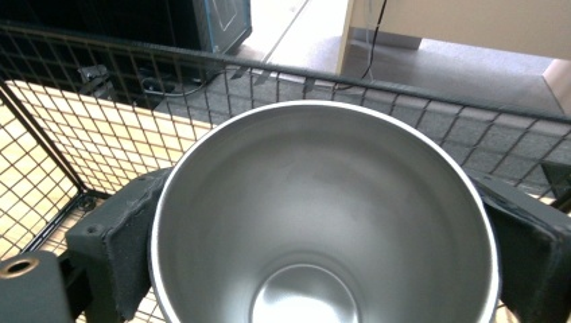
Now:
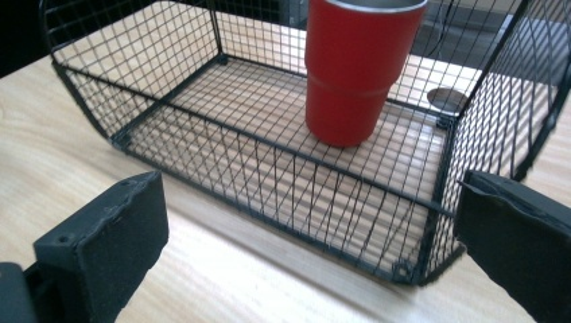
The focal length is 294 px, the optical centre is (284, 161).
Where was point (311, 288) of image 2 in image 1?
out of view
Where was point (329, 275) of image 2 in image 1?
out of view
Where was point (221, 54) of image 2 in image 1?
[84, 192]
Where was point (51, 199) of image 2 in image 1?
out of view
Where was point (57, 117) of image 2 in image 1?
out of view
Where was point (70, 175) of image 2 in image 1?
out of view
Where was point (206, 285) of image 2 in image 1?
out of view
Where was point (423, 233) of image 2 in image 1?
out of view
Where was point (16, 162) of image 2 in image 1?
out of view
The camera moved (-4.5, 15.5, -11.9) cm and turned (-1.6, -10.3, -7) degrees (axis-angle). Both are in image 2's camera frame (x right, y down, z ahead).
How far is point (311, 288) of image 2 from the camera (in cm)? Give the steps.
In image 1: out of view, so can't triangulate
Depth by eye ≈ 21.2 cm
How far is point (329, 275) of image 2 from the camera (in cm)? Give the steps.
In image 1: out of view, so can't triangulate
Depth by eye ≈ 21.7 cm
